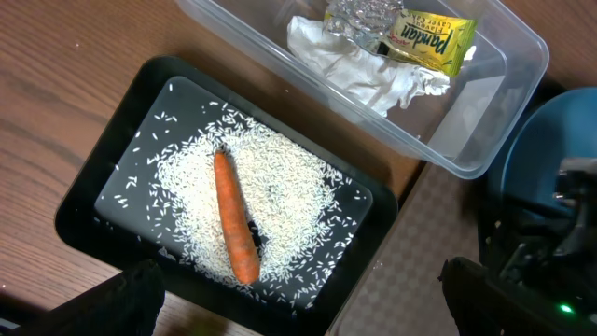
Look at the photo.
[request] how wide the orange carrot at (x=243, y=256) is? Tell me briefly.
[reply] The physical width of the orange carrot at (x=243, y=256) comes out to 2.2 centimeters.
